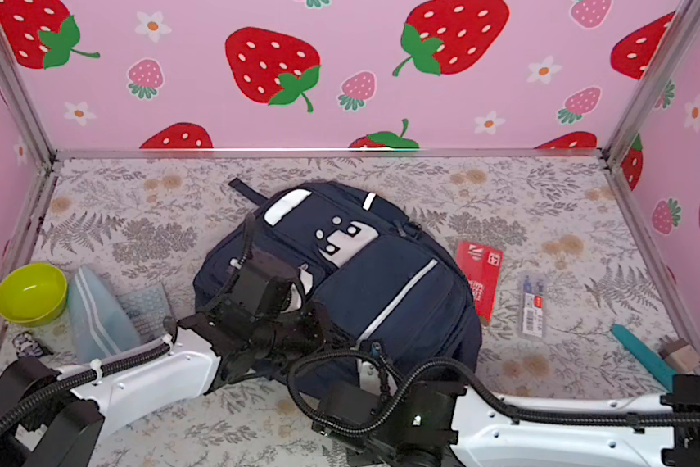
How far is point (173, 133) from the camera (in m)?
1.251
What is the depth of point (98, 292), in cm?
96.3
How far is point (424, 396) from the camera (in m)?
0.588
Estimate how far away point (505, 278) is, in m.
1.051
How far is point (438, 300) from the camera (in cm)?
90.4
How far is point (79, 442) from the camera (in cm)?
44.9
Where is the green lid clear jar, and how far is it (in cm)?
(46, 295), 97.8 cm
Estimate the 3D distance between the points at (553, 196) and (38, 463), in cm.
103.0
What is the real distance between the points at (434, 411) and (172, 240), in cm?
66.3
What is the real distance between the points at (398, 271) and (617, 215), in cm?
50.6
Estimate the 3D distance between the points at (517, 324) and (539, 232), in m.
0.219
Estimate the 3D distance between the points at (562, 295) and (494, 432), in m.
0.580
